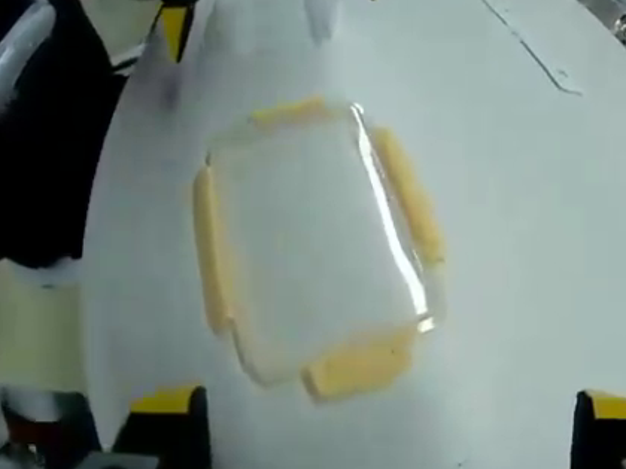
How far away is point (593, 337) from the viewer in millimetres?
177

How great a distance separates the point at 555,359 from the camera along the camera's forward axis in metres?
0.174

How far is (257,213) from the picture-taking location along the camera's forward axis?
8.97 inches

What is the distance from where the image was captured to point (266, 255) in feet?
0.706

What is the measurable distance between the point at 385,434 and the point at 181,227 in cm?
20.5

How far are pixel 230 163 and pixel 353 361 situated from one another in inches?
6.97

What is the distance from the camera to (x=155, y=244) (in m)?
0.223

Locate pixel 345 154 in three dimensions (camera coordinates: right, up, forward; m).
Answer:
(0.024, 0.065, 0.247)

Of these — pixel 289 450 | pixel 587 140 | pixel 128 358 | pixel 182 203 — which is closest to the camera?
pixel 289 450

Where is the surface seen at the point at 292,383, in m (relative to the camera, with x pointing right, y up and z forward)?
(-0.016, -0.092, 0.182)

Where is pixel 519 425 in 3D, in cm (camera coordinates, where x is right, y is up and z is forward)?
(14.1, -13.9, 15.8)

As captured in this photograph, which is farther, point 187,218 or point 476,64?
point 476,64

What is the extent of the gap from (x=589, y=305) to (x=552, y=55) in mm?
427

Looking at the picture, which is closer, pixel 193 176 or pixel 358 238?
pixel 358 238

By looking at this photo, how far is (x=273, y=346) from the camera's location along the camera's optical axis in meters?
0.191

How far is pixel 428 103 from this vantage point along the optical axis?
10.78 inches

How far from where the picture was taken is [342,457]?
0.162m

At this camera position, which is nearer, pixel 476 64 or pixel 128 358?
pixel 128 358

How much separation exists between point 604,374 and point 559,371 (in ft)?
0.201

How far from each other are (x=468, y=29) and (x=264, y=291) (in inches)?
17.57

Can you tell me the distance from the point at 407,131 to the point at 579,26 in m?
0.740

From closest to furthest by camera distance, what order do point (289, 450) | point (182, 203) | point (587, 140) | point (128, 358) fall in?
point (289, 450), point (128, 358), point (182, 203), point (587, 140)

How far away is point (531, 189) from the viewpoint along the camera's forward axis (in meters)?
0.235
